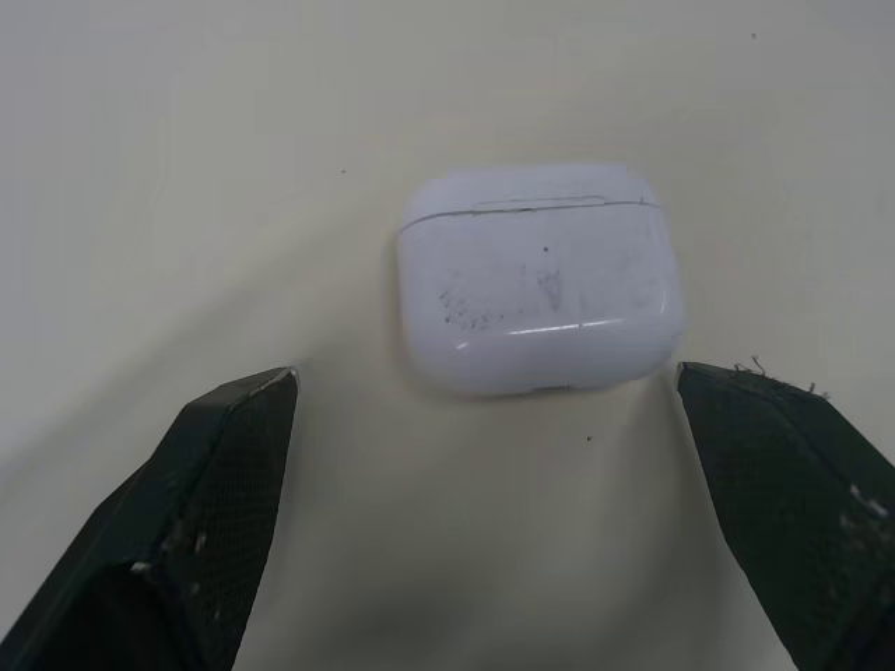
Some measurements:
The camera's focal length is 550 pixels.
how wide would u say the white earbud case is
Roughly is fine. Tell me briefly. Around 5 centimeters across.
